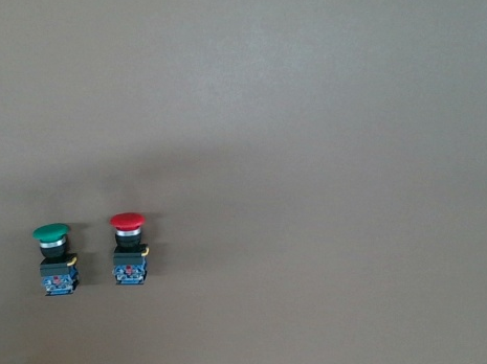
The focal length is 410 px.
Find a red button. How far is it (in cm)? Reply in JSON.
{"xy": [127, 222], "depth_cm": 44.7}
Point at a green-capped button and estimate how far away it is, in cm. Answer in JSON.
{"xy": [51, 232], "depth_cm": 45.2}
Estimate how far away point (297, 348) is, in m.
0.526
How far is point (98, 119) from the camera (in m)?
0.440
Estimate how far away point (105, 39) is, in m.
0.417
